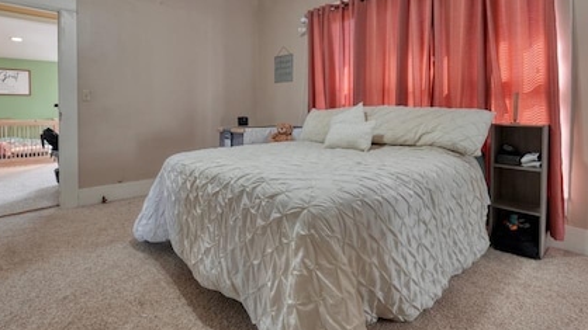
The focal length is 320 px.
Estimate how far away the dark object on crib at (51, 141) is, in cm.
426.6
